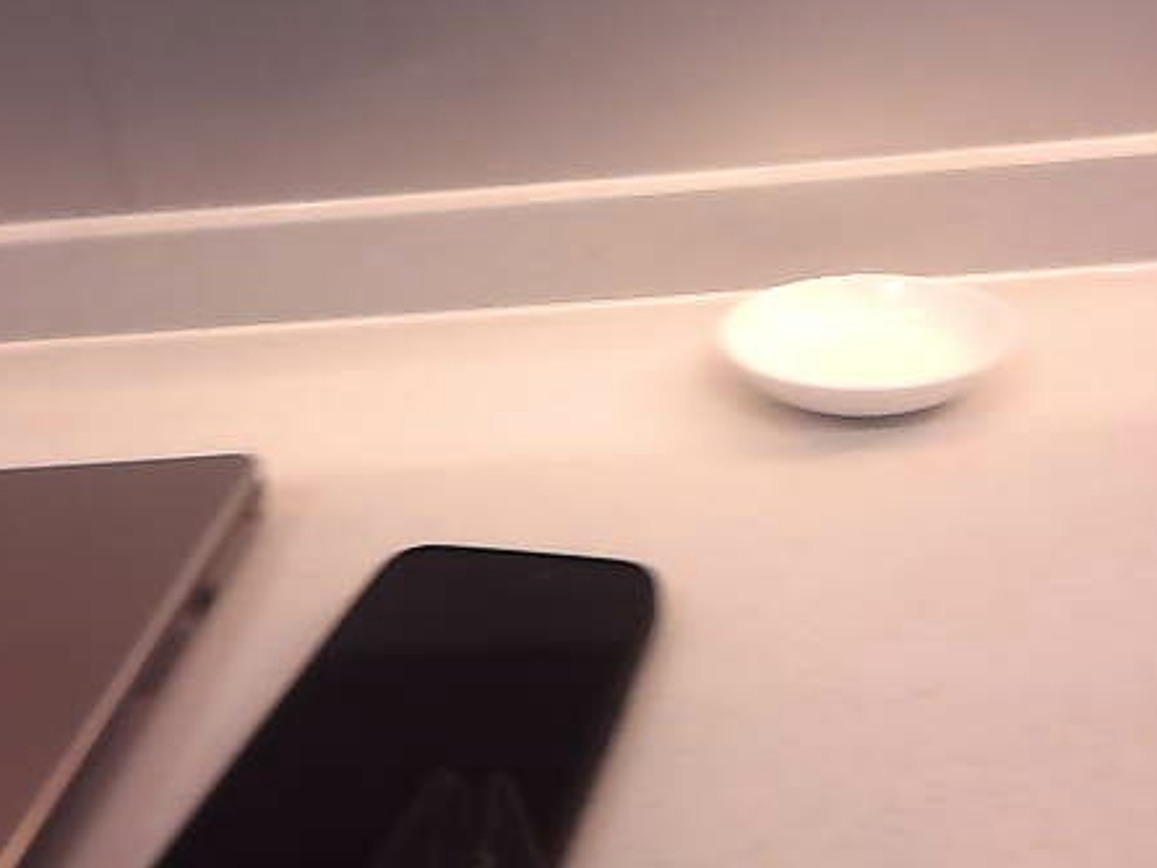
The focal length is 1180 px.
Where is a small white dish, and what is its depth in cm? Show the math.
Position in the image: (863, 340)
Edges: (715, 346), (1007, 346)
Size in the image = 1007 − 715 = 292 px
Real size ≈ 10.0 cm
Depth = focal length × real size / size in the image = 1180 × 10.0 / 292 = 40.4 cm
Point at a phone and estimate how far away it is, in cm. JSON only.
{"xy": [386, 759], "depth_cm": 25.9}
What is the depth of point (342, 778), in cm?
25.6
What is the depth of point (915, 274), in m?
0.51
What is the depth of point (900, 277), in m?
0.46
